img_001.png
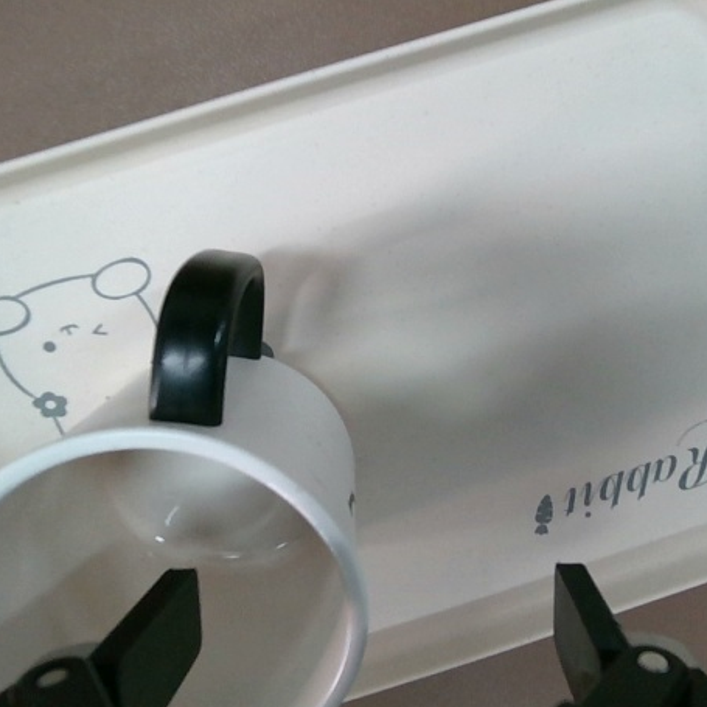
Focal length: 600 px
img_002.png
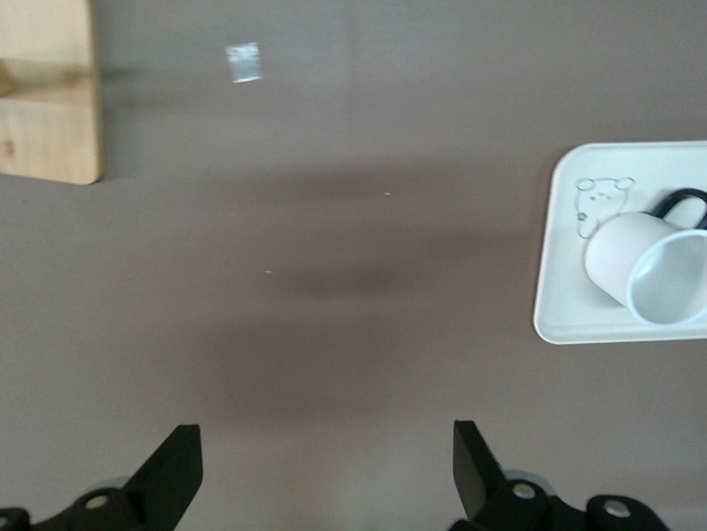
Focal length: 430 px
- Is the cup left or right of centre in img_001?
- left
